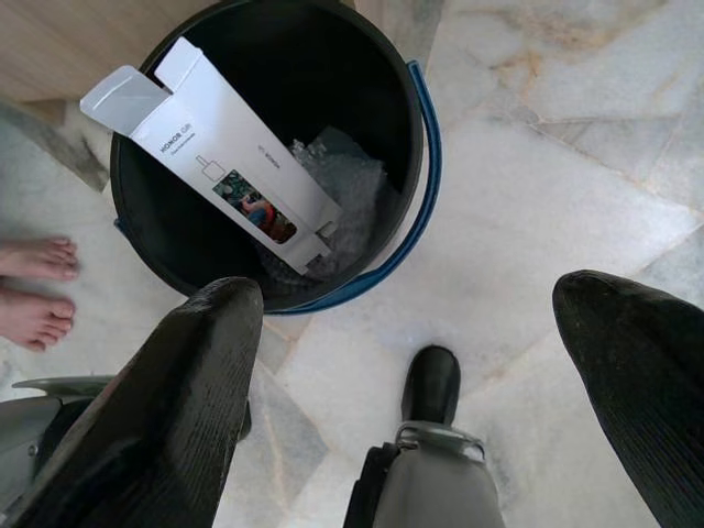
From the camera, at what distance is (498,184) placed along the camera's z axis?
615mm

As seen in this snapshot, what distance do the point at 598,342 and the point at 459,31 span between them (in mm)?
666

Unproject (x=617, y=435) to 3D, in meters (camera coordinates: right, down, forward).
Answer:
(0.048, 0.031, 0.080)

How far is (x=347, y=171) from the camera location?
592 millimetres

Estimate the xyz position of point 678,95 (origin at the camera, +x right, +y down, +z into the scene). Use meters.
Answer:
(0.433, -0.221, 0.583)

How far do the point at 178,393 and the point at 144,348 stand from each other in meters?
0.013

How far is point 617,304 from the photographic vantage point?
78mm

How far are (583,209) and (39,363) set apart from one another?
2.905 ft

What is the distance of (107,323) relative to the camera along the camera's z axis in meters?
0.729

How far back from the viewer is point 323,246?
0.591 meters

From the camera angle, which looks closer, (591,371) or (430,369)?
(591,371)

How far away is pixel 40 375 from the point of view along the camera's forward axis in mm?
750

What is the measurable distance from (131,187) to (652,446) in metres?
0.447

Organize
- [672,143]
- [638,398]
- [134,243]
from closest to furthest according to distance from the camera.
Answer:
[638,398] → [134,243] → [672,143]

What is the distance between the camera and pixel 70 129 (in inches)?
30.34

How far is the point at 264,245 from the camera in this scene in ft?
1.948

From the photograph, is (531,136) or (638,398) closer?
(638,398)
